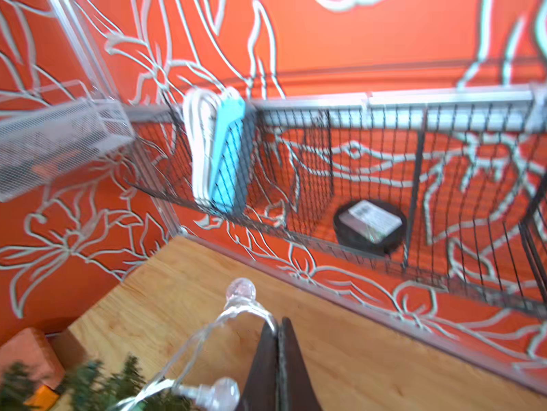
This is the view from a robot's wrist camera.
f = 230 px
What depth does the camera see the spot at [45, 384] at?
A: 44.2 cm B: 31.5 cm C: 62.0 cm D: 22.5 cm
A
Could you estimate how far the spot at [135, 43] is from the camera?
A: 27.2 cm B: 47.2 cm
B
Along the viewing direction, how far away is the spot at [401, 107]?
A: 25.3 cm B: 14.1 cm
A
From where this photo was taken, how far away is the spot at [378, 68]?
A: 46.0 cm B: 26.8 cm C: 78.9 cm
B
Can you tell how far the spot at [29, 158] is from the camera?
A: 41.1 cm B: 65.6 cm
A
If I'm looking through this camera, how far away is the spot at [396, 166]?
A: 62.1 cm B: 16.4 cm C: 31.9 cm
C
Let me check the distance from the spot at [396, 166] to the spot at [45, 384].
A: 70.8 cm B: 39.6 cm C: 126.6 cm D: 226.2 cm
A
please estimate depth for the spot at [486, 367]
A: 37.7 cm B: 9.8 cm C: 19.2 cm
A
